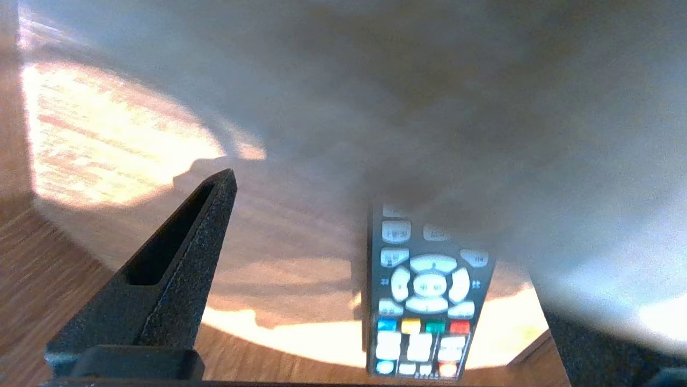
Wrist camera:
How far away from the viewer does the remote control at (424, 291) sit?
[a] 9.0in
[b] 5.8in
[b] 5.8in
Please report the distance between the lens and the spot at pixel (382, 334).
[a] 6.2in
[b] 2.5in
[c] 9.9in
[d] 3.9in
[a] 6.2in
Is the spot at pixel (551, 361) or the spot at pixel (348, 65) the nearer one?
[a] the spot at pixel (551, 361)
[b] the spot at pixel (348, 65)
[b] the spot at pixel (348, 65)
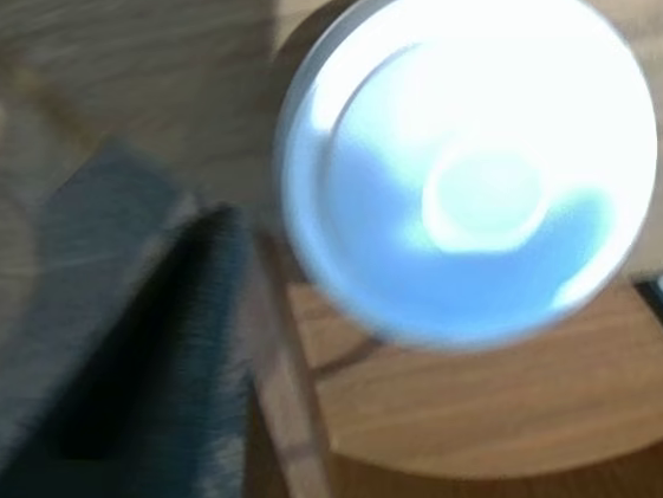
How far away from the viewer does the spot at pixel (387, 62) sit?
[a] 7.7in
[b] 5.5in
[b] 5.5in
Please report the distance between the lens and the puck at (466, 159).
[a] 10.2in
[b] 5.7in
[b] 5.7in
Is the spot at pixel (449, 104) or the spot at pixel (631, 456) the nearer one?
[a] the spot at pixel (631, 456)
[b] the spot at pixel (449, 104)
[b] the spot at pixel (449, 104)
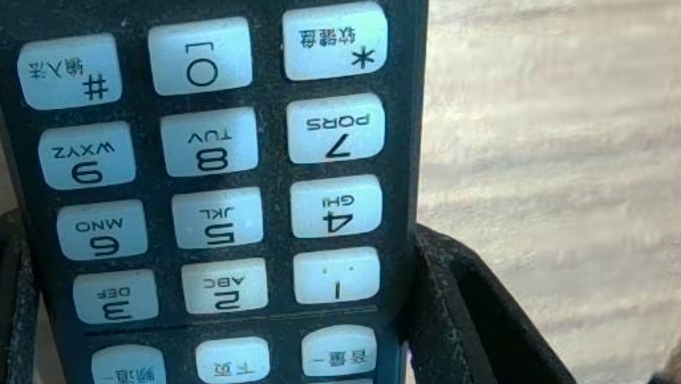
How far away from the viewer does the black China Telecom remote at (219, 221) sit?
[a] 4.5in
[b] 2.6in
[a] 4.5in
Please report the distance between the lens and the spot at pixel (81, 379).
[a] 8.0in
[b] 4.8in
[b] 4.8in
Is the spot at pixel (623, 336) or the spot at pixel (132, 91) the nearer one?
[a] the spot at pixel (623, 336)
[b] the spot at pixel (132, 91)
[b] the spot at pixel (132, 91)
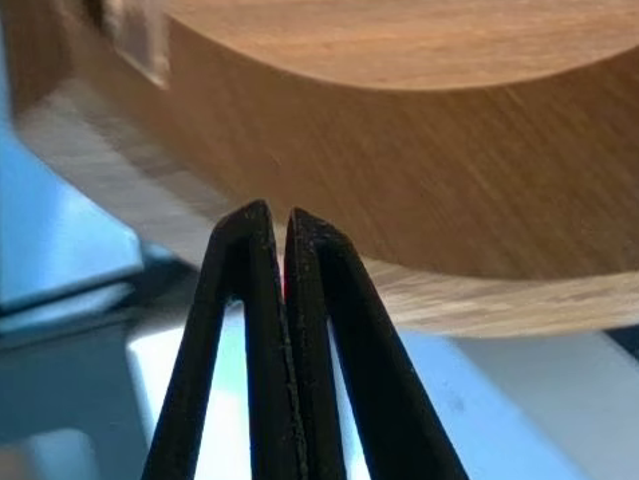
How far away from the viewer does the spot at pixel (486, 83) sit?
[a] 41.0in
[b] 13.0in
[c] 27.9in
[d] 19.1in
[b] 13.0in
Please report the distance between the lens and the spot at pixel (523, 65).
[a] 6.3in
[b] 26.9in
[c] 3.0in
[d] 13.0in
[d] 13.0in
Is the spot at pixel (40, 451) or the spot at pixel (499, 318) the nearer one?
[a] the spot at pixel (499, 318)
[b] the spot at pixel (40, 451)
[a] the spot at pixel (499, 318)
